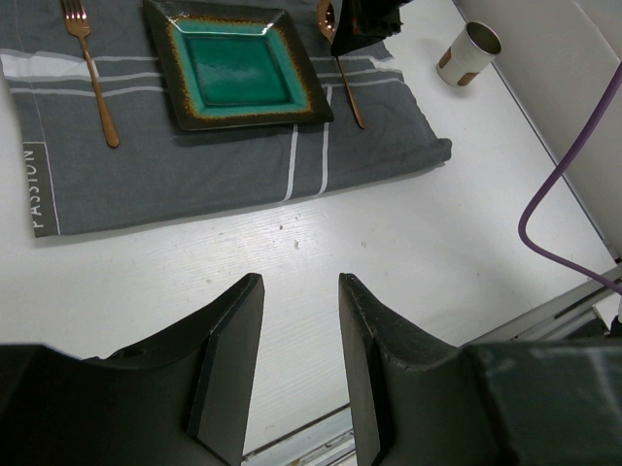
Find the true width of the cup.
6.9 cm
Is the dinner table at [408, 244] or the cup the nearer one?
The dinner table
